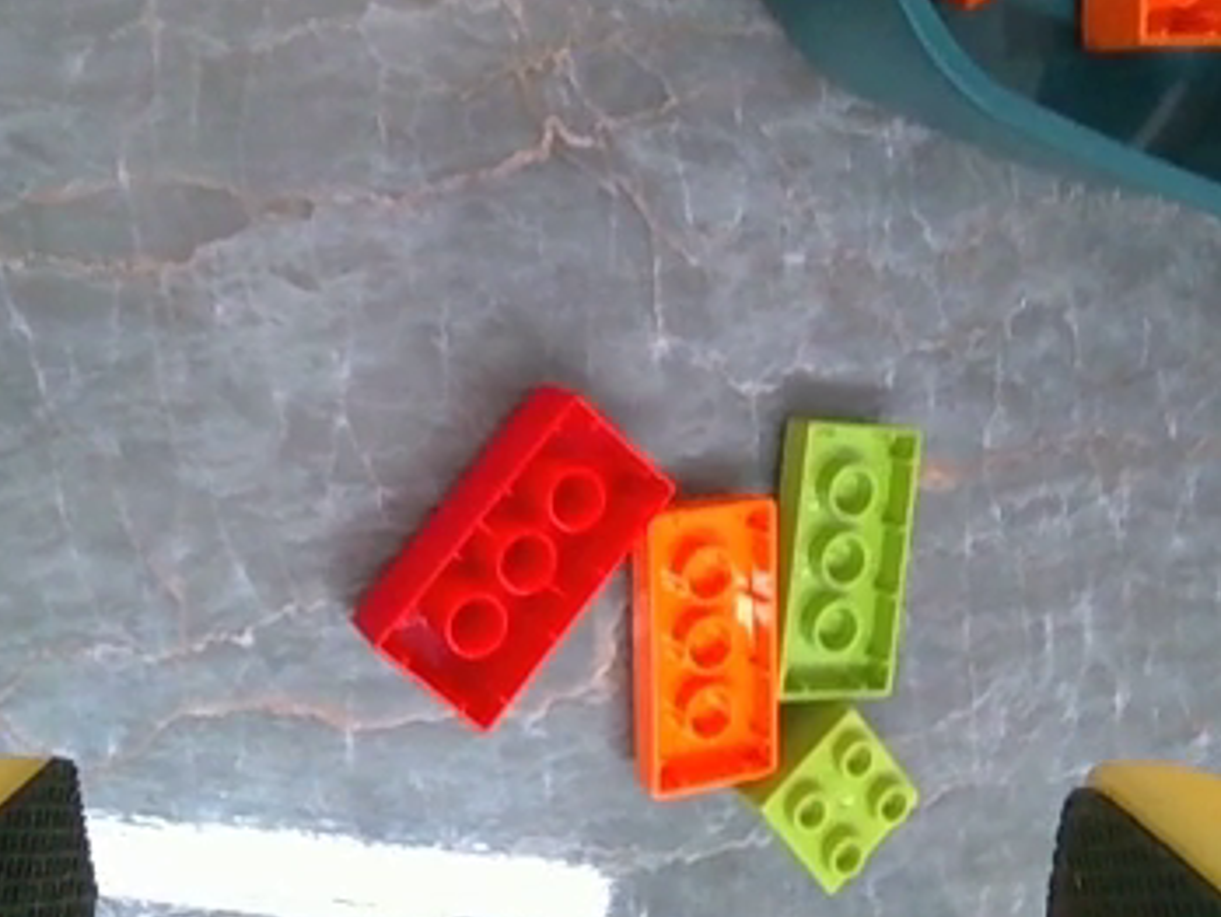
So that the arms' paths don't cross, which object should the left-hand arm in the image handle, the red brick at <516, 554> or the orange brick at <708, 642>? Answer in JSON.
Answer: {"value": "the red brick"}
Two claims: the red brick at <516, 554> is to the left of the orange brick at <708, 642>, or the red brick at <516, 554> is to the right of the orange brick at <708, 642>, from the camera's view. Which direction appears in the false claim: right or left? Answer in JSON.
Answer: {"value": "right"}
